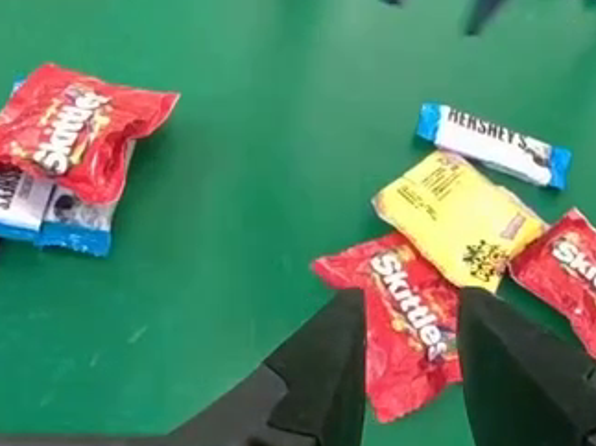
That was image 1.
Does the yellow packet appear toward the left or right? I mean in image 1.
right
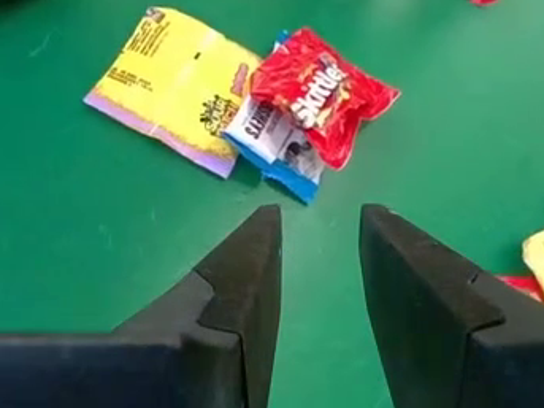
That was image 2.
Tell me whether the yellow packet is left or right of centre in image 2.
left
